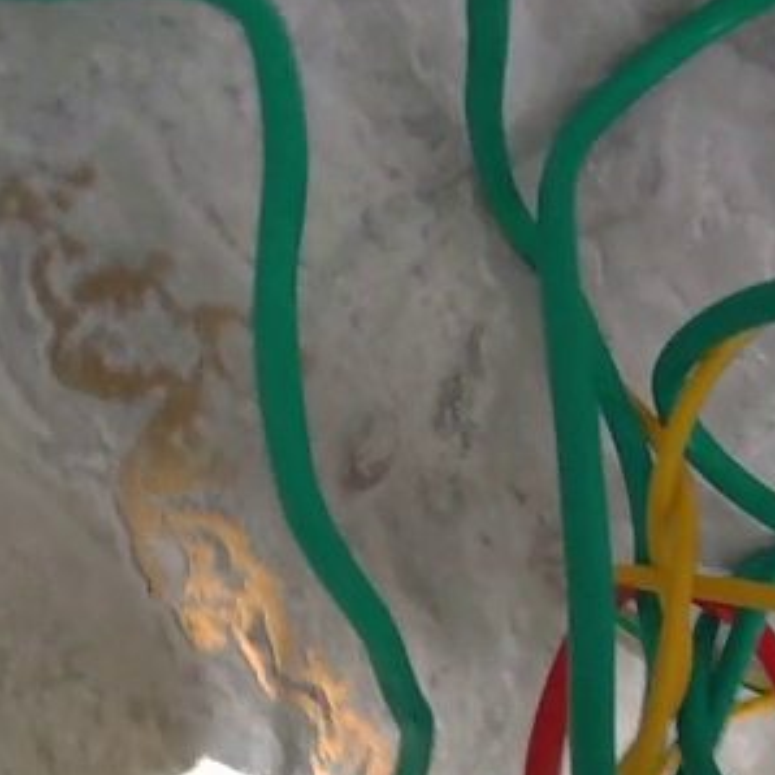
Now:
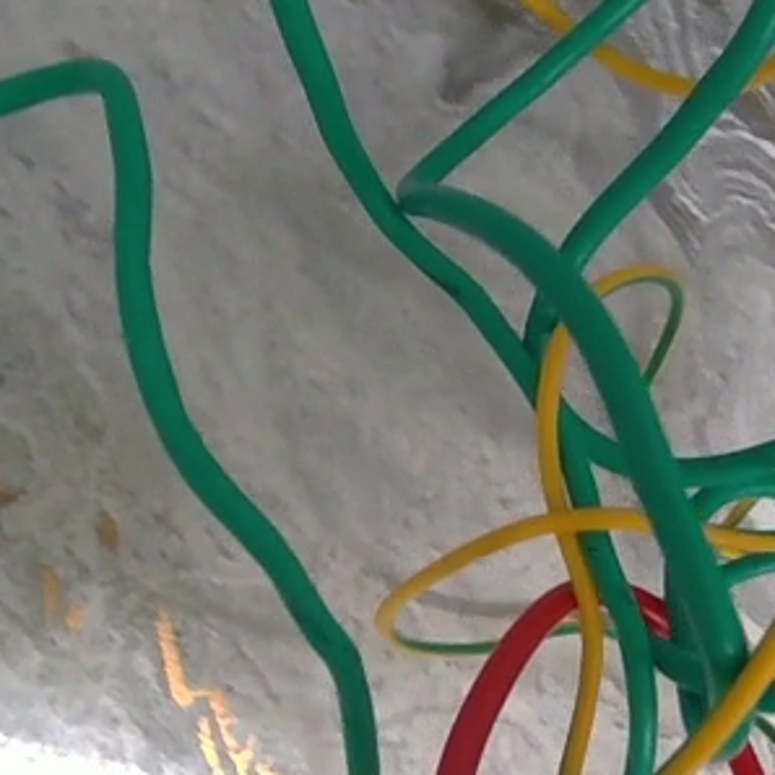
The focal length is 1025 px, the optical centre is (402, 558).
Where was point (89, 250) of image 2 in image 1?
[546, 574]
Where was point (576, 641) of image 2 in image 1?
out of view
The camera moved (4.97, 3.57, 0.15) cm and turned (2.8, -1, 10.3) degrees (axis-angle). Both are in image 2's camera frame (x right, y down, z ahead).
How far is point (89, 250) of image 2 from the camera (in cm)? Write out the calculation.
Same point in image 1: (546, 574)
Lens distortion: small
With the camera's turn undone = (546, 574) rotated by (-2.8, 1, -10.3) degrees = (569, 596)
Disparity in x = 569 - 89 = 480 px
Pixels from centre = 569 - 402 = 167 px
Depth = (focal length × move right - pixels from centre × move ahead) / disparity = (1025 × 4.97 - 167 × 0.15) / 480 = (5094.25 - 25.05) / 480 = 5069.2 / 480 = 10.6 cm
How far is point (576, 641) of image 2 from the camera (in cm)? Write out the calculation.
Same point in image 1: out of view, so can't triangulate
Depth ≈ 14.7 cm
